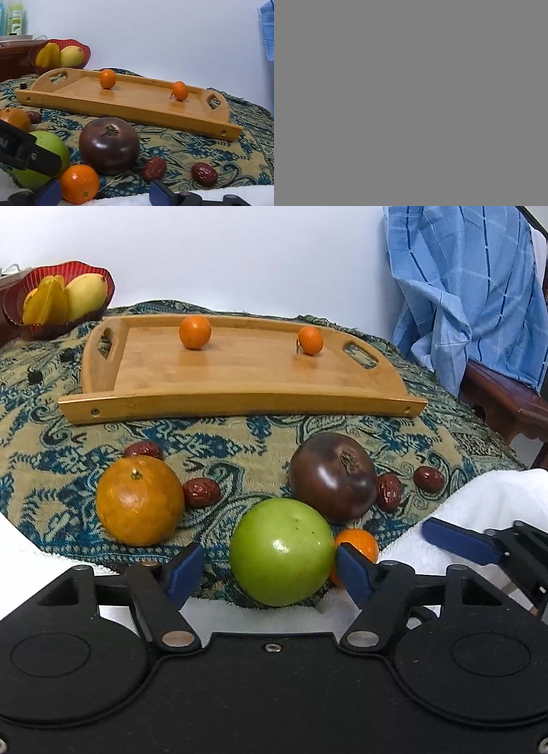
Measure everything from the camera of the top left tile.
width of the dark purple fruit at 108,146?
around 2.5 in
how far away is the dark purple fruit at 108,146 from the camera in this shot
around 8.1 in
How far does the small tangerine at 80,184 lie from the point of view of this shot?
around 6.7 in
